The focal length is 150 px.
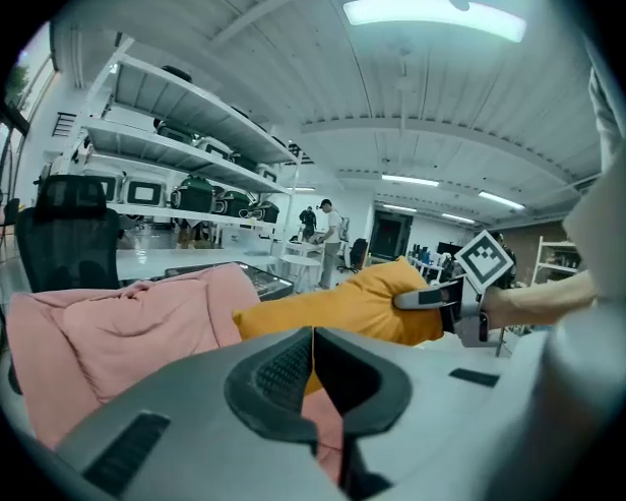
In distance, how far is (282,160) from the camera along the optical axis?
1.815 metres

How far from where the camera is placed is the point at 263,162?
1943mm

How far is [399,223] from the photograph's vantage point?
5.009 metres

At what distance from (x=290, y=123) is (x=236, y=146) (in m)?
1.263

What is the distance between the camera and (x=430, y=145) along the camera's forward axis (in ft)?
6.577

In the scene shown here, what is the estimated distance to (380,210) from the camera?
5313 millimetres

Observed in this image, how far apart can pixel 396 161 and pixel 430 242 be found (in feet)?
10.485

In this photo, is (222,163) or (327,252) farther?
(327,252)

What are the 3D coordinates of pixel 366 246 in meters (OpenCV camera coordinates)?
(1.721, -0.132, 4.802)

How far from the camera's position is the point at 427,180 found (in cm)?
258.9

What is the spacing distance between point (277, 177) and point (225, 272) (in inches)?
66.98

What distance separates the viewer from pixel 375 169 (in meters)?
3.603

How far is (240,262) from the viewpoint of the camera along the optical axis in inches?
50.86

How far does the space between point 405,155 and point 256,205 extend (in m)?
3.100

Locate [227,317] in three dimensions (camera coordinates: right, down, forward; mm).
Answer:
(-259, 203, 407)

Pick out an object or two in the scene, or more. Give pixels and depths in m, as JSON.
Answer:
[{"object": "pillow", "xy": [353, 307], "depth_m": 0.199}]

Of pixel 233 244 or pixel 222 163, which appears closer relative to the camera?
pixel 222 163

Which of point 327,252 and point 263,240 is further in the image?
point 327,252
